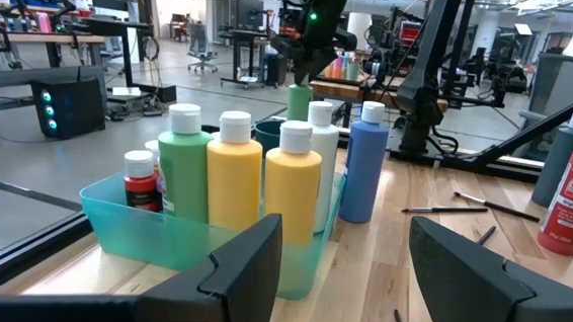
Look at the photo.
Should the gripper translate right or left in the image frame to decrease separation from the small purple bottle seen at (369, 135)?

right

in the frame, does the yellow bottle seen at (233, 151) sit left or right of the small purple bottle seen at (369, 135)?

left

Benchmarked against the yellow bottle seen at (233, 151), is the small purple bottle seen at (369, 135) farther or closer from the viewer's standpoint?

farther

